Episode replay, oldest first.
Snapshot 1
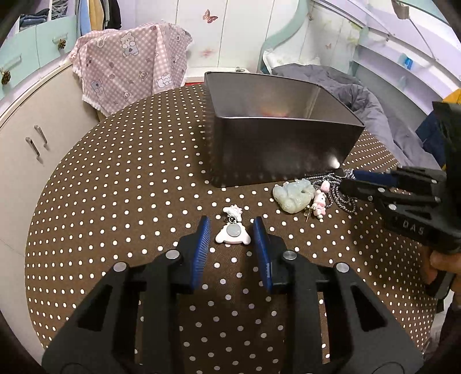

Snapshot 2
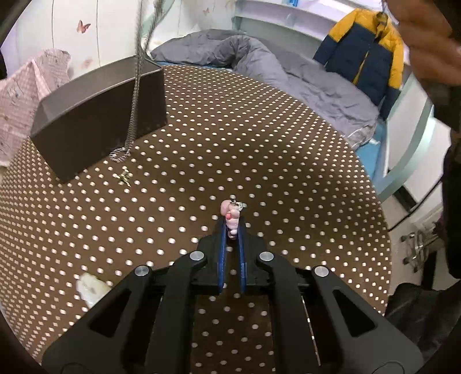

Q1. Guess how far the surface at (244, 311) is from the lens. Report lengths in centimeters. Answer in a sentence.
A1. I'd say 9.0 centimeters.

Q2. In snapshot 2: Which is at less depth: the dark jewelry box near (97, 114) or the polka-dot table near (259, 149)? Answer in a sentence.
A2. That's the dark jewelry box.

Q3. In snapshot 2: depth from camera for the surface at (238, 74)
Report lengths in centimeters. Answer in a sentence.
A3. I'd estimate 30.5 centimeters.

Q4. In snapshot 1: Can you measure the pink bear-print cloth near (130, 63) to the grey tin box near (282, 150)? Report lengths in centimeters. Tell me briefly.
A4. 88.1 centimeters

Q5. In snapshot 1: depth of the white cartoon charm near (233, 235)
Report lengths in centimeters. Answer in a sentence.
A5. I'd estimate 11.7 centimeters.

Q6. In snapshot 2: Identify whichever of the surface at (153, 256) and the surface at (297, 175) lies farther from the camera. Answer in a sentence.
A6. The surface at (297, 175) is deeper.

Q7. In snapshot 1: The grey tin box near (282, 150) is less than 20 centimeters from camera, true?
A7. Yes

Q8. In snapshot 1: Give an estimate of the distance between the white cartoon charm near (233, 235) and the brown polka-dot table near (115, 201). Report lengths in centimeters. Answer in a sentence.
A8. It's about 10.1 centimeters.

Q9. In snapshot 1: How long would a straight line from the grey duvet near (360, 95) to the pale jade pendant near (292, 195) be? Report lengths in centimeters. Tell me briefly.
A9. 104.7 centimeters

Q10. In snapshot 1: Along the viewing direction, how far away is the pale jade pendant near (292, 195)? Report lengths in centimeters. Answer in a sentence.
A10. The pale jade pendant near (292, 195) sits about 14.2 centimeters away.

